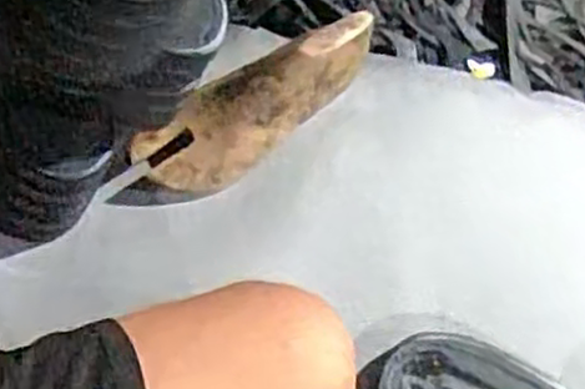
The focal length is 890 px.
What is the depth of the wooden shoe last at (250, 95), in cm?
76.1
